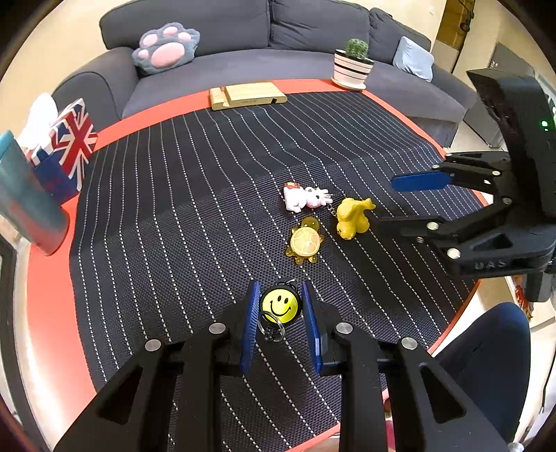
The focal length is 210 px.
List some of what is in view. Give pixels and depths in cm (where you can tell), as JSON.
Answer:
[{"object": "white kitty keychain", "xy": [304, 197], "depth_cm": 18.8}, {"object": "grey sofa", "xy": [278, 35]}, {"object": "yellow smiley keychain", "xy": [279, 305], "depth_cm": 11.5}, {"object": "yellow duck keychain", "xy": [352, 217], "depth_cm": 17.9}, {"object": "yellow turtle keychain", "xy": [305, 241], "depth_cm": 17.4}]

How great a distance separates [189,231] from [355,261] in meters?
0.15

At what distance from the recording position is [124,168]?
0.710ft

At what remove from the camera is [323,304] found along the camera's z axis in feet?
0.32

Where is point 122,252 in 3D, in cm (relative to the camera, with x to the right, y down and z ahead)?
(-14.6, 1.6, 15.8)

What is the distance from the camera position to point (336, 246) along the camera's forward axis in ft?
0.61

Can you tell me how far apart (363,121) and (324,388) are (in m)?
0.38

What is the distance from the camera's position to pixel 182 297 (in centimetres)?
15.0

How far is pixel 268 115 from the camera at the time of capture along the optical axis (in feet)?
0.96

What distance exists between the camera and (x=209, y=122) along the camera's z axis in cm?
27.3

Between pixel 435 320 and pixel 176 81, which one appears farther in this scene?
pixel 176 81

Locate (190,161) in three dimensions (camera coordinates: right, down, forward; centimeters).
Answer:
(-10.5, -8.7, 22.7)

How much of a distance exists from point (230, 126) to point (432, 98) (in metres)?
1.22

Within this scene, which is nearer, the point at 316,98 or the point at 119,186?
the point at 119,186

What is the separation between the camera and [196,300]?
0.15 m

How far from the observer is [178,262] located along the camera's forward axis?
6.45 inches

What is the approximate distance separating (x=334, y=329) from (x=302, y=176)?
172 mm

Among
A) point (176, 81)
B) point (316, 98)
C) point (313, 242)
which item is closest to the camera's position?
point (313, 242)
